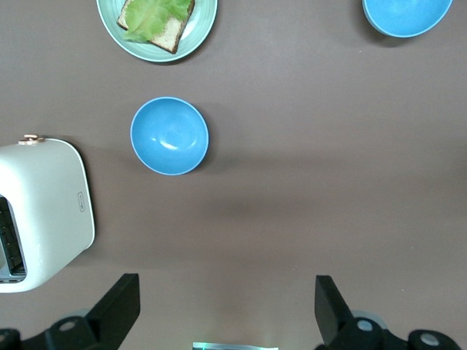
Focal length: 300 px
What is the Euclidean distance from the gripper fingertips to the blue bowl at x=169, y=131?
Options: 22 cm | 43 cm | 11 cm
43 cm
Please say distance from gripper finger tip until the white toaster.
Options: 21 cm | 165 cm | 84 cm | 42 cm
42 cm
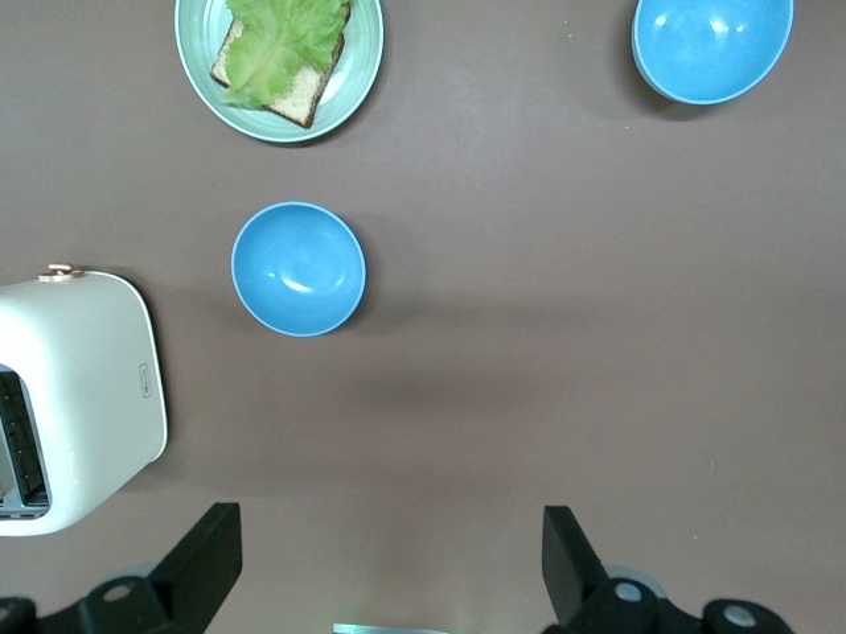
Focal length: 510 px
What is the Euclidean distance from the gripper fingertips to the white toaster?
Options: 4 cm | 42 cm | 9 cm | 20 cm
42 cm
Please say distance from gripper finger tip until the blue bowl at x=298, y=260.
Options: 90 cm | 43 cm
43 cm
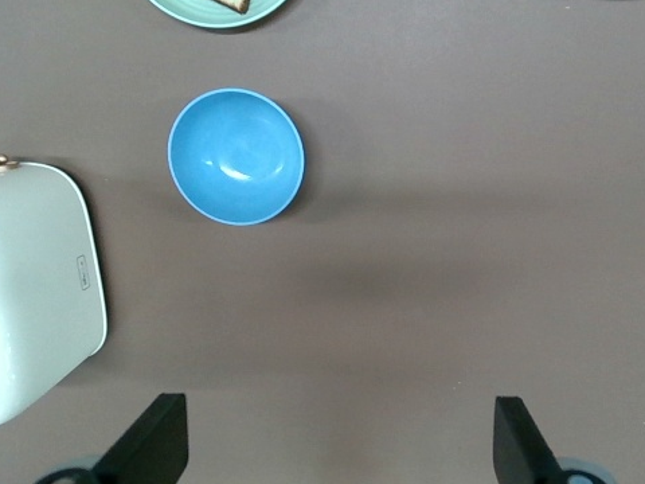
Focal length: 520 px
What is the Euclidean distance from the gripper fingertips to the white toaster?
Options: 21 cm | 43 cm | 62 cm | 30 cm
43 cm
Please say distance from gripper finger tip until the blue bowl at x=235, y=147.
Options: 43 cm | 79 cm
43 cm
